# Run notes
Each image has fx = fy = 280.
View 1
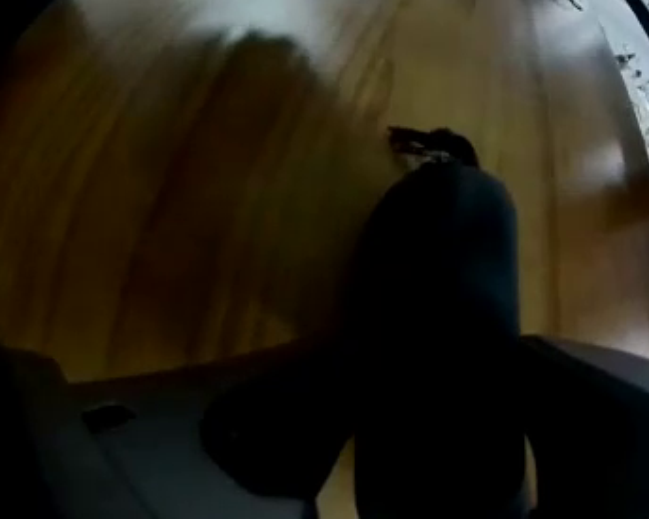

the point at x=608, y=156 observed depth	6 inches.
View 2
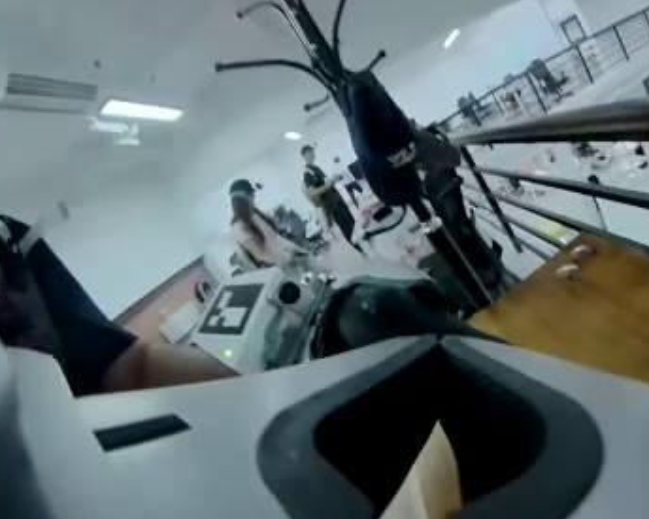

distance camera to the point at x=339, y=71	20 inches.
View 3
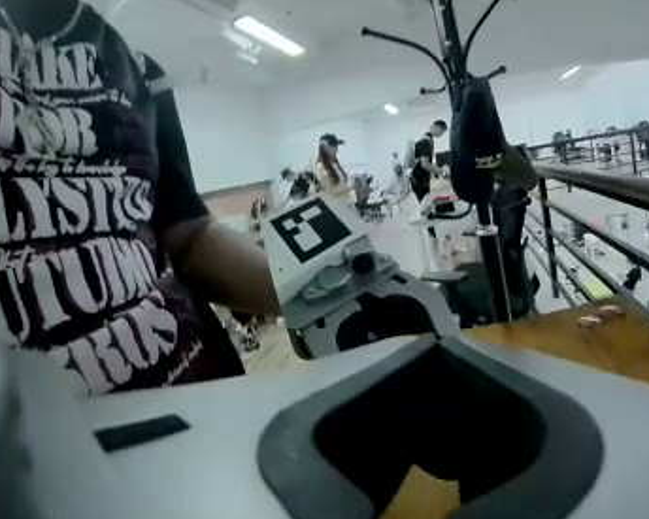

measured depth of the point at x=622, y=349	14 inches.
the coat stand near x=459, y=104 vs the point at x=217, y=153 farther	The point at x=217, y=153.
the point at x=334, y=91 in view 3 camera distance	165 inches.
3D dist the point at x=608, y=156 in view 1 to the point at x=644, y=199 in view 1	2 inches.
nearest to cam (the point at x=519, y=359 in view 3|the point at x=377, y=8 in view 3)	The point at x=519, y=359 in view 3.
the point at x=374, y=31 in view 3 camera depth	21 inches.
